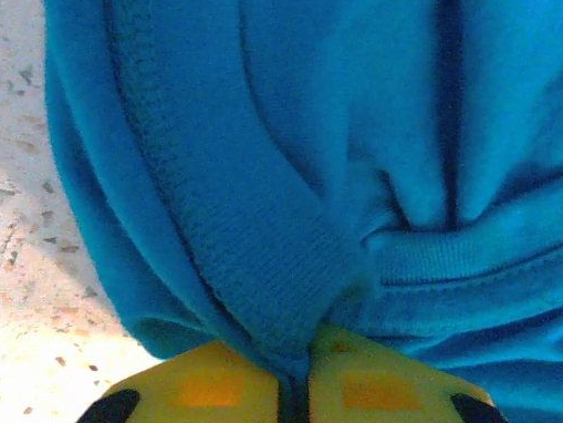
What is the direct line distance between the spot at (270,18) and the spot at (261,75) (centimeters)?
approximately 1.0 cm
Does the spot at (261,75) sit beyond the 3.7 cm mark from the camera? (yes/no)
yes
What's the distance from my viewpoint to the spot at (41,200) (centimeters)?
approximately 8.3 cm
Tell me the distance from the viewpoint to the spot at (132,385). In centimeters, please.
approximately 6.6 cm
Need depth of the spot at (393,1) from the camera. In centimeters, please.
approximately 7.5 cm
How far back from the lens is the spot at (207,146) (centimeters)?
approximately 7.3 cm
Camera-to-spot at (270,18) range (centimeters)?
approximately 7.4 cm
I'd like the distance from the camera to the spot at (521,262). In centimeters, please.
approximately 9.6 cm
